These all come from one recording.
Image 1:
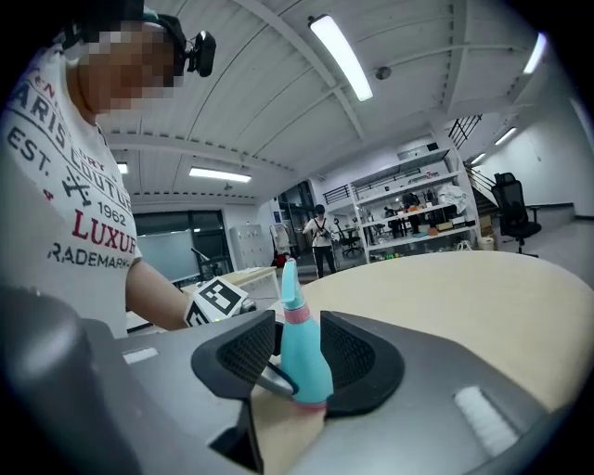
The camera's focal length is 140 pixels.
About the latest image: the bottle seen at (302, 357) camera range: 0.15 m.
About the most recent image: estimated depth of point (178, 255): 2.97 m.
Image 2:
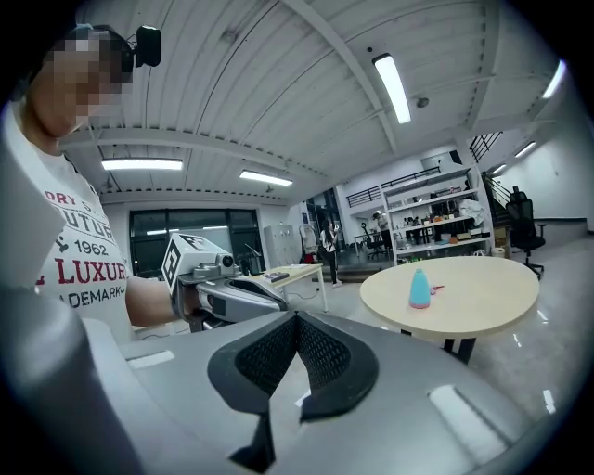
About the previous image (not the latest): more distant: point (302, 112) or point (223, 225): Point (223, 225).
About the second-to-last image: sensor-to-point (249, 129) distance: 1.80 m.
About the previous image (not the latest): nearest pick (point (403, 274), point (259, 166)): Point (403, 274).
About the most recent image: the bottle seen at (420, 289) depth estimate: 0.41 m.
